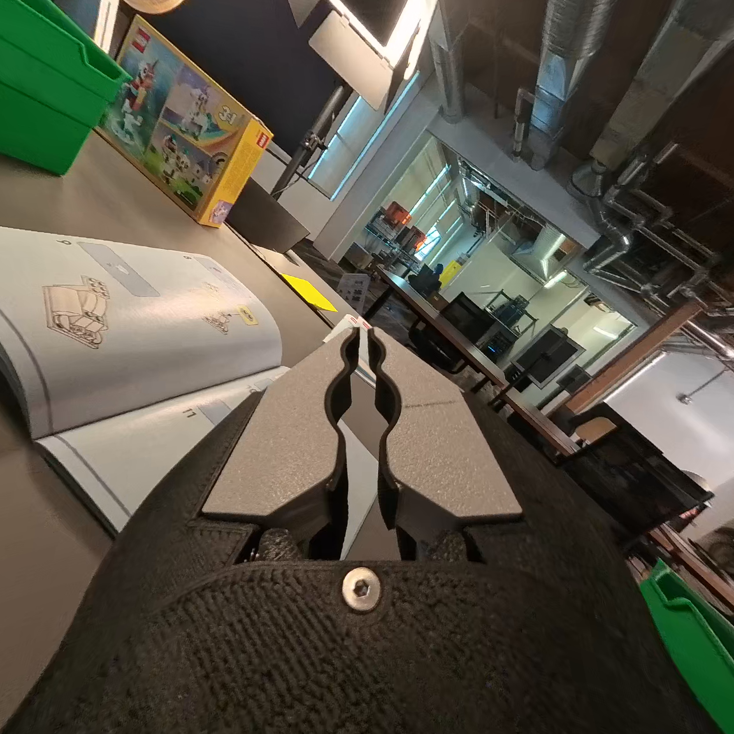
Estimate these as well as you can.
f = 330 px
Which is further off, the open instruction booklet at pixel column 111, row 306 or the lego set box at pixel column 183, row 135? lego set box
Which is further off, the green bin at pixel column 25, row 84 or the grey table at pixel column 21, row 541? green bin
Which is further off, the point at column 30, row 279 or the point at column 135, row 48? point at column 135, row 48
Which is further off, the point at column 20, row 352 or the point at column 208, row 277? point at column 208, row 277
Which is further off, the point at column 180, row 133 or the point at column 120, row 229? point at column 180, row 133
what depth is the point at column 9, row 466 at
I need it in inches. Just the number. 4.5
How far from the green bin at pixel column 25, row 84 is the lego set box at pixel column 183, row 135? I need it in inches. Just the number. 7.2
